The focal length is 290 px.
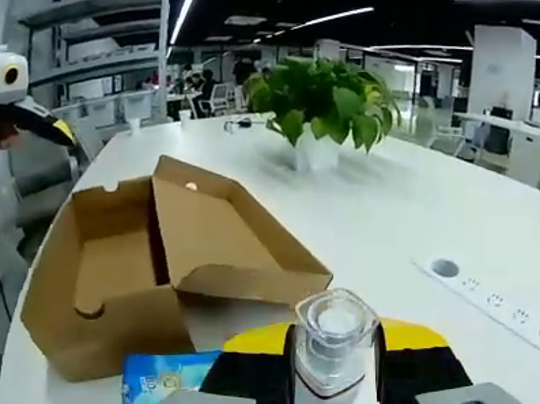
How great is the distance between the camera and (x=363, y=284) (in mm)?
322

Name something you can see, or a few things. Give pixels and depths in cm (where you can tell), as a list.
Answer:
- clear-capped bottle (331,355)
- box (150,264): 37.5 cm

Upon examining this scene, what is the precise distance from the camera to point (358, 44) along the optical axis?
5.134 metres

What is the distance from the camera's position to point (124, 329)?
0.199 meters

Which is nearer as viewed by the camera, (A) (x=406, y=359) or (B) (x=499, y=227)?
(A) (x=406, y=359)

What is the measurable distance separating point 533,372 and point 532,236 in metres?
0.329

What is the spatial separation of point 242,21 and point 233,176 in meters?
5.883

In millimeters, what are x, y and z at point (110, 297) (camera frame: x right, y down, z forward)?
(-126, 71, 188)

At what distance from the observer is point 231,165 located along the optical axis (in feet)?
2.572

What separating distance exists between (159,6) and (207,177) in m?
2.561

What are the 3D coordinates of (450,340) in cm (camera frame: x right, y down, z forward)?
(17.3, 14.4, 22.1)

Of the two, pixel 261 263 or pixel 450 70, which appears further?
pixel 450 70

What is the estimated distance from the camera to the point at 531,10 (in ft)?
7.194

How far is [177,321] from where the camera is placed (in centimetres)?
21.7

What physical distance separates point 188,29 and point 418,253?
6911 mm

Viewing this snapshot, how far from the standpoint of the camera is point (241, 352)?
0.084 metres

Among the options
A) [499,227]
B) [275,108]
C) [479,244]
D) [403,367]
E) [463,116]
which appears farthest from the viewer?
[463,116]

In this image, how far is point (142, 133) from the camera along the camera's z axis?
1401mm
